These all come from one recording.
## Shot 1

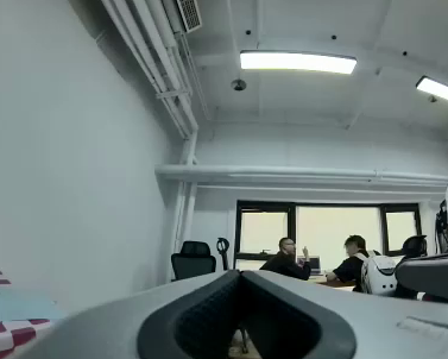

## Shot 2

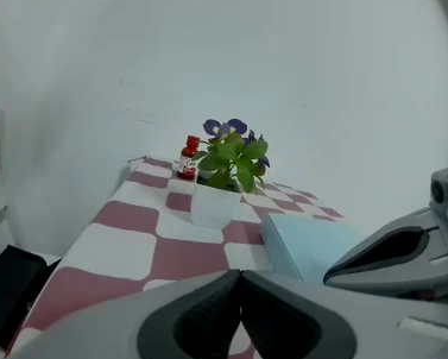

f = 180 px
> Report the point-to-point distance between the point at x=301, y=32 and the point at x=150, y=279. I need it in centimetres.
78
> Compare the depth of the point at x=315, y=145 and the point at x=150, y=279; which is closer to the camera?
point at x=150, y=279
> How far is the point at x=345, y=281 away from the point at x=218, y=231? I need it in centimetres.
18
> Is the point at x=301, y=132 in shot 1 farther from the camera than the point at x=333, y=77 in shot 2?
Yes.
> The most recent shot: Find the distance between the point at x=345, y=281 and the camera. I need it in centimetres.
11
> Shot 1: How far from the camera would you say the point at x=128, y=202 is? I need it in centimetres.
189
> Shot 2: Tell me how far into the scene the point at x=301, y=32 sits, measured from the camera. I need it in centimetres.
50
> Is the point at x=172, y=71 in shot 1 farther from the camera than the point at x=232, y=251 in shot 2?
Yes.
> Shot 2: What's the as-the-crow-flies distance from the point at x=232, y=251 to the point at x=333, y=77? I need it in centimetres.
73
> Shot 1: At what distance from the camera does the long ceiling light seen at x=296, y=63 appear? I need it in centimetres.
150
